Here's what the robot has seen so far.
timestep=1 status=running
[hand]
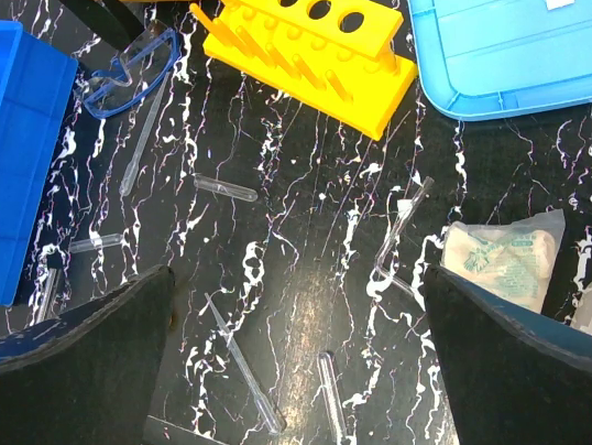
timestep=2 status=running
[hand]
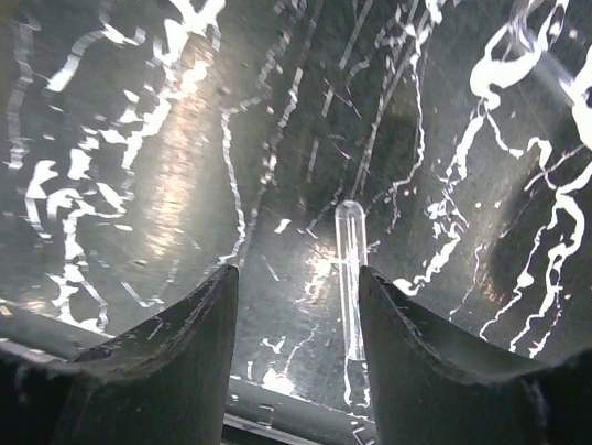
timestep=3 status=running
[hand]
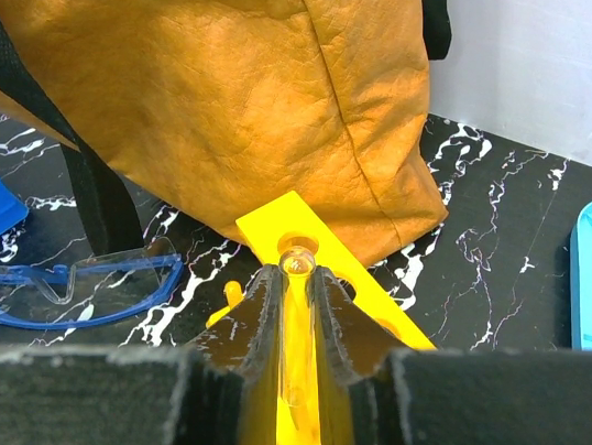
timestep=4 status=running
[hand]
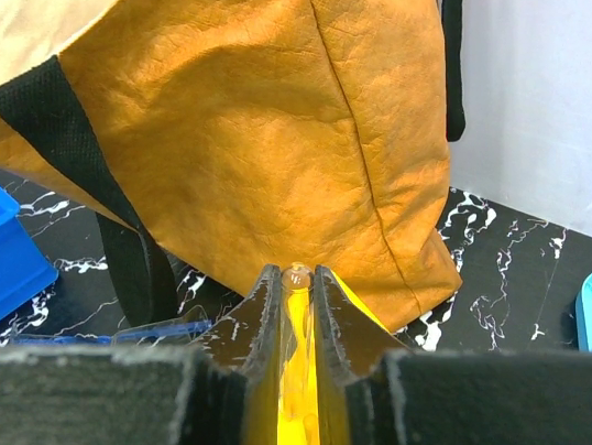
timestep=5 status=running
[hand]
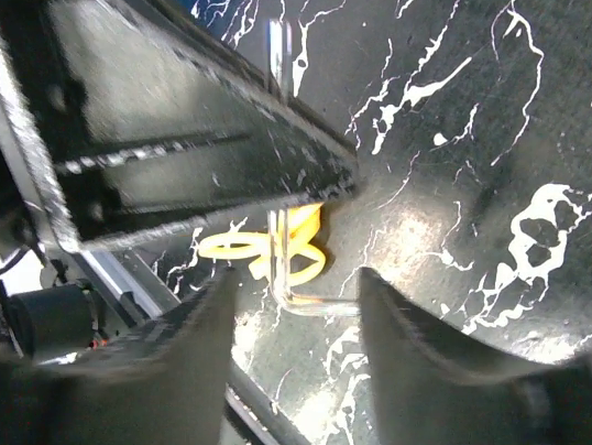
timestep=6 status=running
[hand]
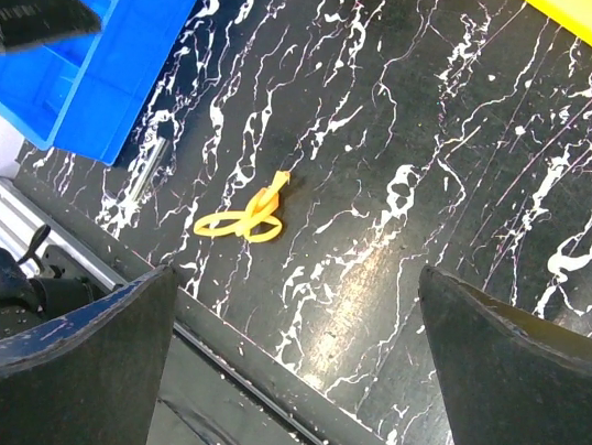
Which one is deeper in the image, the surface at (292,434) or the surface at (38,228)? surface at (38,228)
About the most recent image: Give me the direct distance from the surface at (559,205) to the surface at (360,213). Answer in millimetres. 147
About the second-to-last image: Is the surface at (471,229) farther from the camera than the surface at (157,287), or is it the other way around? surface at (157,287)
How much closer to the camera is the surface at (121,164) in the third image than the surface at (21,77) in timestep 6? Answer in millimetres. 232
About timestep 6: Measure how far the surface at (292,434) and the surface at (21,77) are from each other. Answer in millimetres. 549
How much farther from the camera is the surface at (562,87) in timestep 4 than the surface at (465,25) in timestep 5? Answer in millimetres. 139
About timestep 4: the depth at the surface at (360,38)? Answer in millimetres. 205
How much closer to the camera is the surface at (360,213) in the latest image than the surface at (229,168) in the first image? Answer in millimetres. 101
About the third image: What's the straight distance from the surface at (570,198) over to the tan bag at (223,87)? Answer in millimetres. 291
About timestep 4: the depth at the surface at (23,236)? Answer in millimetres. 341
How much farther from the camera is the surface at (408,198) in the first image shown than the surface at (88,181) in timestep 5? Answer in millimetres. 280
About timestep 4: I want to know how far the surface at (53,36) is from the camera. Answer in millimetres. 265
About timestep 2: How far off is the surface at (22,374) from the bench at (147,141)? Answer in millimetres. 169
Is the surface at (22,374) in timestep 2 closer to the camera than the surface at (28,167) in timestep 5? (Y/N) Y
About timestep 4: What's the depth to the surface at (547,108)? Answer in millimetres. 353
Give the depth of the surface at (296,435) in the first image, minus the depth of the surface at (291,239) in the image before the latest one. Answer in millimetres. 153
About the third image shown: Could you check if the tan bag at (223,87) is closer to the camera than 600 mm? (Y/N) Y
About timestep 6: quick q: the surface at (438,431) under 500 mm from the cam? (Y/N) Y
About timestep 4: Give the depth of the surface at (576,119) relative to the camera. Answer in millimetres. 346
